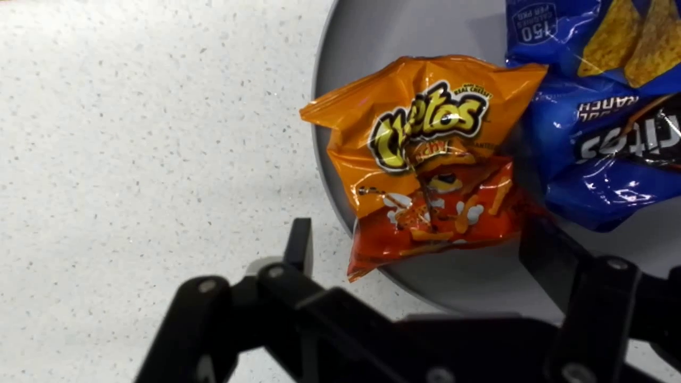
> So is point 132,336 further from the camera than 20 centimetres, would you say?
yes
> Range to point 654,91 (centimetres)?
roughly 17.7 centimetres
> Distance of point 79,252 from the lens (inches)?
roughly 10.6 inches
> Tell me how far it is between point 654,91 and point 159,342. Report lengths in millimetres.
roughly 218 millimetres
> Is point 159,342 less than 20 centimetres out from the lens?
yes
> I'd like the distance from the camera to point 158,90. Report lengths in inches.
roughly 9.3 inches
